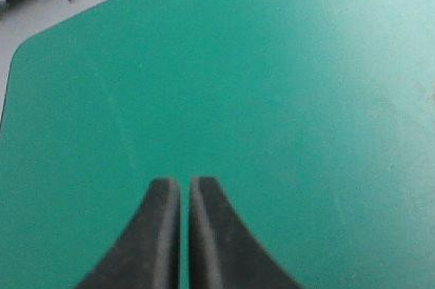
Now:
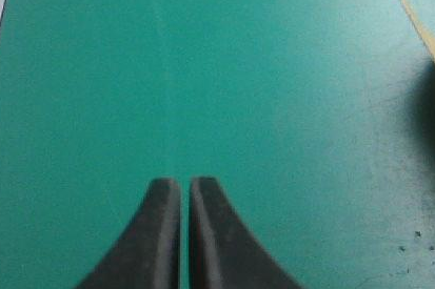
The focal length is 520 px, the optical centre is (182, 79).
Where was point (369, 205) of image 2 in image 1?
out of view
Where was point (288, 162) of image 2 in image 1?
out of view
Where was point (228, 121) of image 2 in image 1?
hidden
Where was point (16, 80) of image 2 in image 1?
[2, 253]
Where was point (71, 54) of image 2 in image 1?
[52, 218]
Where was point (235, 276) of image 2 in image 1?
on the gripper
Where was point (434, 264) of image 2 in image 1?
out of view
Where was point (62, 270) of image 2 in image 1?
out of view
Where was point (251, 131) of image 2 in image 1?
hidden
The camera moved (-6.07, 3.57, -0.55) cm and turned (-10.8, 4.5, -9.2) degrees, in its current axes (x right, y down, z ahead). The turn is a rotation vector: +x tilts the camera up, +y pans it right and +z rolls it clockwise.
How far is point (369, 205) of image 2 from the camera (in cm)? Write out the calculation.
In image 1: out of view, so can't triangulate
Estimated depth ≈ 32.1 cm
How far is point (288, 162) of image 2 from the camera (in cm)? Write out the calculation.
In image 1: out of view, so can't triangulate
Estimated depth ≈ 35.1 cm
